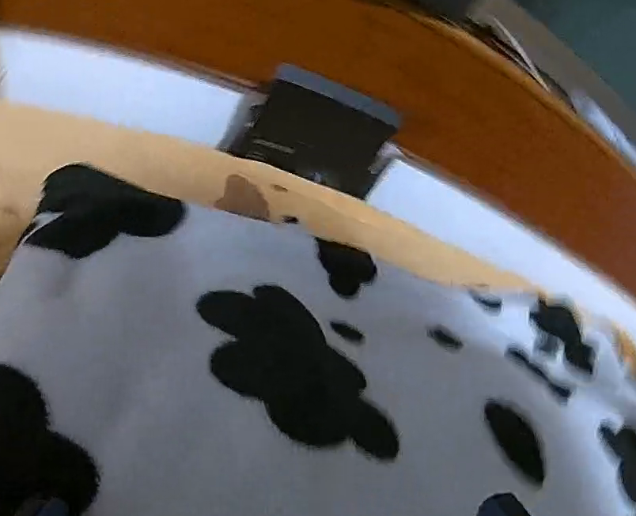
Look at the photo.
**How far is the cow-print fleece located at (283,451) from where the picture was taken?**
The camera is 12.3 centimeters from the cow-print fleece located at (283,451).

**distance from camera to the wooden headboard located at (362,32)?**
Depth: 31.5 centimeters.

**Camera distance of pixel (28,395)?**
10.2 centimeters, roughly.

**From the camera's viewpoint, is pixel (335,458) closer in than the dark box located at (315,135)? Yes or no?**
yes

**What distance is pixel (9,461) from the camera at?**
It's about 8.7 centimeters away.

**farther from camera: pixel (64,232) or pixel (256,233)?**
Pixel (256,233), it's more distant.

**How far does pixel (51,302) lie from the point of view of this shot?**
Approximately 12.7 centimeters.

